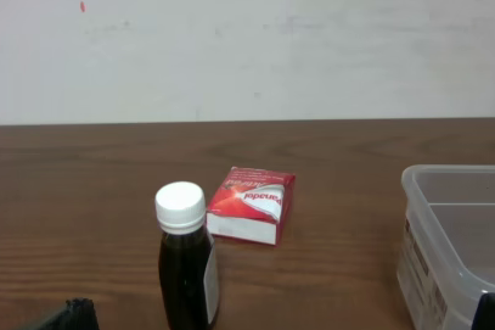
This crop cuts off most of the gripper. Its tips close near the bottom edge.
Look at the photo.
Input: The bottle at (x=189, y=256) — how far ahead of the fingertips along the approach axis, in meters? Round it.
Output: About 0.13 m along the axis.
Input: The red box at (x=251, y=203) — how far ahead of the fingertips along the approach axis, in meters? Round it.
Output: About 0.25 m along the axis.
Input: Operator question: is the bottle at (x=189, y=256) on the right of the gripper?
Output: No.
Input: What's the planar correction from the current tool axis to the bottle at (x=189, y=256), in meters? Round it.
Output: To center the bottle at (x=189, y=256) on the tool axis, the gripper moves 0.06 m left and 0.08 m down.
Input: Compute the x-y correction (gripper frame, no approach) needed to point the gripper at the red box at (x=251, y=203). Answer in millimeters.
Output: Move the gripper 25 mm left and 113 mm down.
